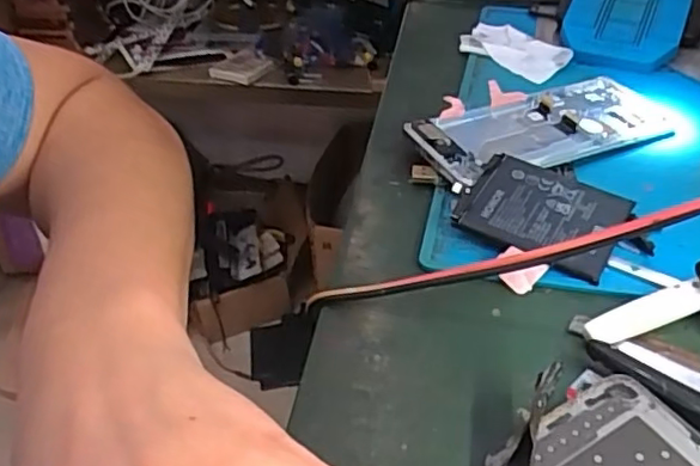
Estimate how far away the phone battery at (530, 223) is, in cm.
36.1
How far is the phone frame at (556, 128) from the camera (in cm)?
43.3
